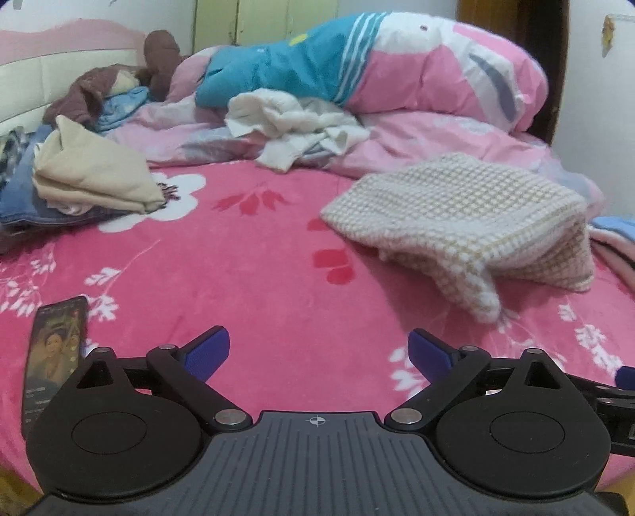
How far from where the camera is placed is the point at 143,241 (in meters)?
0.340

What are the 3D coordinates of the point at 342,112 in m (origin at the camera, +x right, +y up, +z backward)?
(0.058, 0.391, -0.710)

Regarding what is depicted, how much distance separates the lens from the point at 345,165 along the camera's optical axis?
0.579 meters

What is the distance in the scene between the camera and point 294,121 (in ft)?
1.939

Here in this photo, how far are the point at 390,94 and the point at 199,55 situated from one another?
63.3 centimetres

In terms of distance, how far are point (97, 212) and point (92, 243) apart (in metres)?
0.073

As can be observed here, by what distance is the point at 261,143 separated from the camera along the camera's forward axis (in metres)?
0.622

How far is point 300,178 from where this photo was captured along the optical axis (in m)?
0.565

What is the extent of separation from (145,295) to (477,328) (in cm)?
33.8

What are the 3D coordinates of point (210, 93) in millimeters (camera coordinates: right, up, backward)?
(-296, 453, -666)

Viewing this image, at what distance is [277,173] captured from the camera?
0.579 m

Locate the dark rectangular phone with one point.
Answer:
(54, 357)

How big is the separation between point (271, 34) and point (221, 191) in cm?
180.1

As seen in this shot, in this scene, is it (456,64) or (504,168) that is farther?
(456,64)

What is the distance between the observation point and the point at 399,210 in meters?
0.358

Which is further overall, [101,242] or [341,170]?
[341,170]

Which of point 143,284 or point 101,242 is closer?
point 143,284

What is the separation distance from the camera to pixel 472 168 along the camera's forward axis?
35.7 cm
